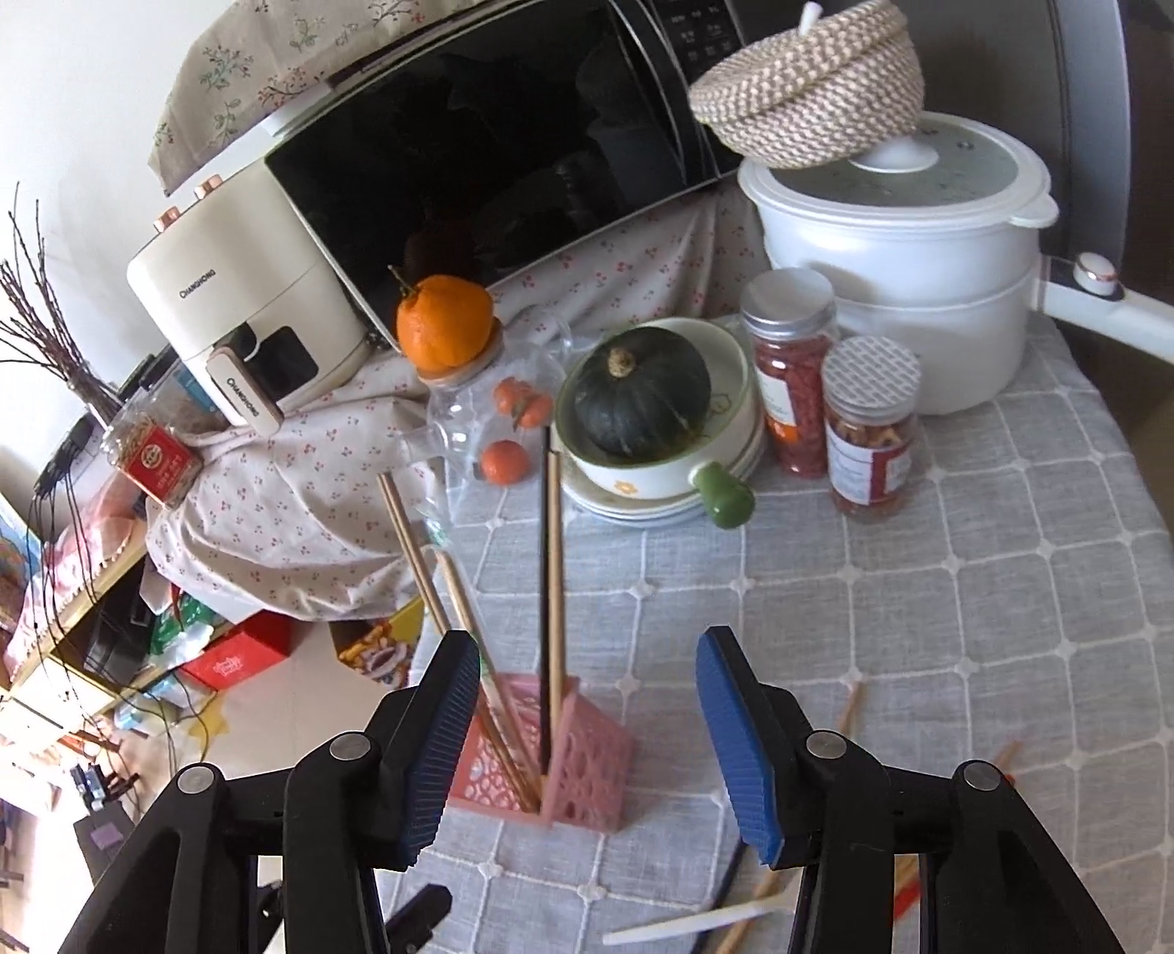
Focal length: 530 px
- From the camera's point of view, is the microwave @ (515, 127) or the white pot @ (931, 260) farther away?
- The microwave is further.
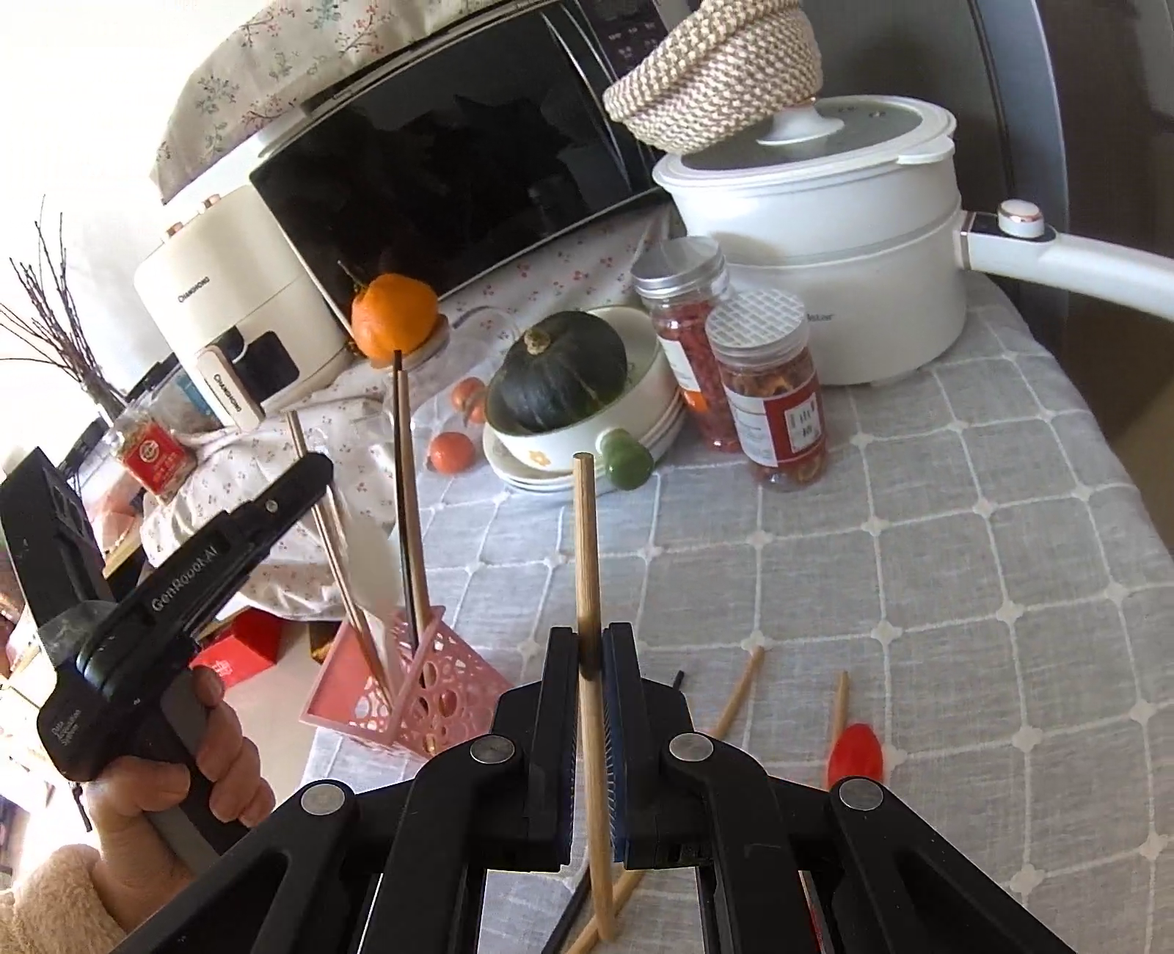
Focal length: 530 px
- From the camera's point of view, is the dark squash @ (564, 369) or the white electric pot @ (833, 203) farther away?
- The dark squash is further.
